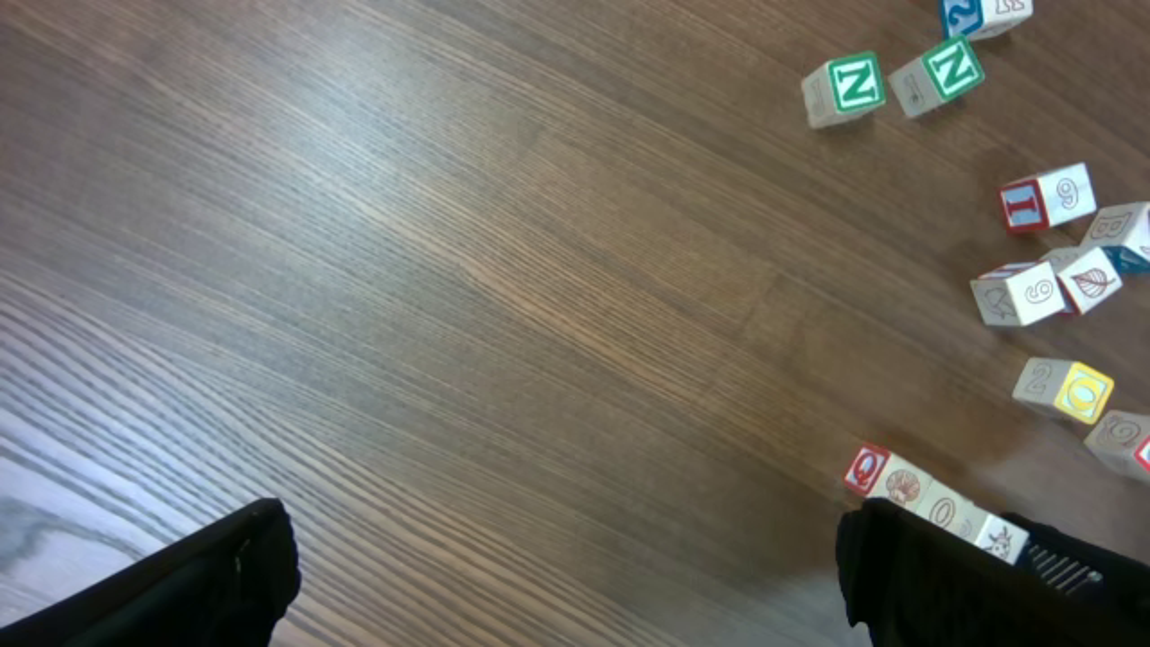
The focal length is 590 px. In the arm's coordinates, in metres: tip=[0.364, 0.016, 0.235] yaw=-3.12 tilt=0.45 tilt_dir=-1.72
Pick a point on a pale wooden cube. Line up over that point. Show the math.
Pale wooden cube: pixel (1064, 389)
Where the gripper would land: (538, 376)
Offset right in the picture ~ 0.306 m
Offset up in the picture ~ -0.006 m
Picture right, in the arm's axes = (cos(yaw), sin(yaw)) = (cos(-3.12), sin(-3.12)) = (-1.000, -0.022)
Picture up, in the arm's axes = (-sin(yaw), cos(yaw)) = (0.022, -1.000)
Move = offset right * picture right + offset up * picture up = 0.306 * (-1.000, -0.022) + (-0.006) * (0.022, -1.000) = (-0.306, -0.001) m
Target = tip + move = (0.364, 0.016) + (-0.306, -0.001) = (0.058, 0.015) m
Length of the move = sqrt((-0.306)**2 + (-0.001)**2) = 0.306 m
Lined up already (within 0.02 m)? 0.306 >= 0.02, so no
